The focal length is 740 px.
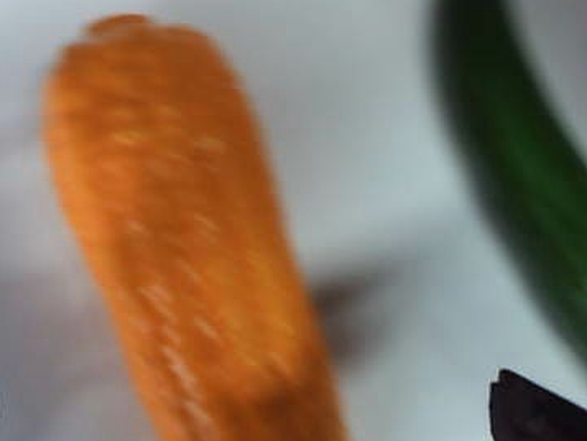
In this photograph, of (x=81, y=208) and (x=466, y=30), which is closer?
(x=81, y=208)

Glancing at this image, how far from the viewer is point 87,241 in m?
0.149

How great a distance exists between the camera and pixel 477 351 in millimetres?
203

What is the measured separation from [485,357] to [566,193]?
0.164 feet

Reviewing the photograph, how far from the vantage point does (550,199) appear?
0.594ft

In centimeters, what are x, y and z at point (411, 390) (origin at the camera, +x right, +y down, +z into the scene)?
(3.1, 4.5, 19.7)

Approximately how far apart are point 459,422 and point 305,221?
6.6cm

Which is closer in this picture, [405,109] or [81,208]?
[81,208]

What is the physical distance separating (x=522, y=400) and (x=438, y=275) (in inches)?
3.83

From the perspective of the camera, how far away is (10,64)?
0.647ft

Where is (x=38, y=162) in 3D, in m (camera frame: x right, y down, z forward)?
(-0.067, -0.015, 0.194)

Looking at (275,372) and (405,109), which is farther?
(405,109)

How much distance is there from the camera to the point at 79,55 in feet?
0.500

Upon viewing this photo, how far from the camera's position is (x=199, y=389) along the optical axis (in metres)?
0.143

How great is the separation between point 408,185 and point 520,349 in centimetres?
5.4

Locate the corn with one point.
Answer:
(203, 298)

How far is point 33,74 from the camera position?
7.78 inches

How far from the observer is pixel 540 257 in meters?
0.187
